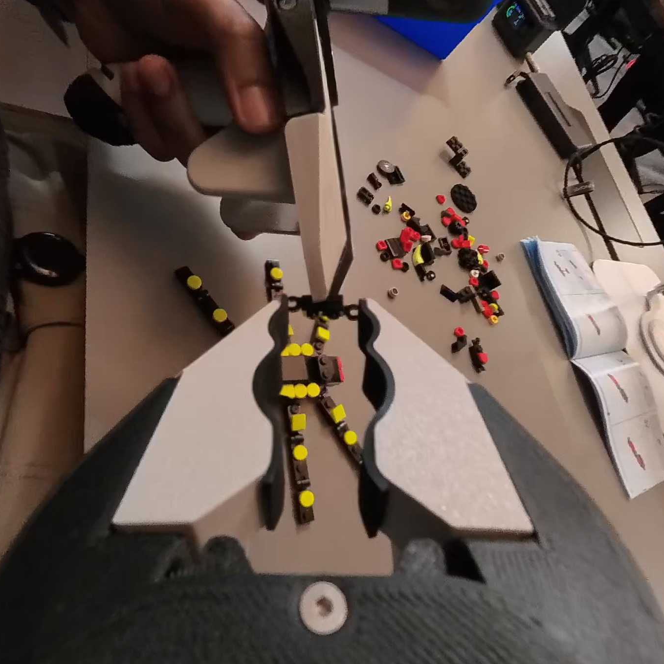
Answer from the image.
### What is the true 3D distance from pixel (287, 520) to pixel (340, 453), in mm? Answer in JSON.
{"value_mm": 49}

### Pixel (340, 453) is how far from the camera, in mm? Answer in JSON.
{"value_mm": 239}

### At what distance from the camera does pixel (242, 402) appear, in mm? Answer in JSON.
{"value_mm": 87}

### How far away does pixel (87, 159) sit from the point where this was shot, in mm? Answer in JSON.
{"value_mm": 233}

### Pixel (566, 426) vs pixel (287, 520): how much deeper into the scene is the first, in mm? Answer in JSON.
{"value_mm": 141}

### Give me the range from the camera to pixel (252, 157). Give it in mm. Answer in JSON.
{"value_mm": 152}

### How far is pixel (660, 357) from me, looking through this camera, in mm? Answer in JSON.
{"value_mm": 463}

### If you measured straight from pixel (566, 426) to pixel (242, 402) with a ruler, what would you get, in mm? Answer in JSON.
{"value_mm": 355}

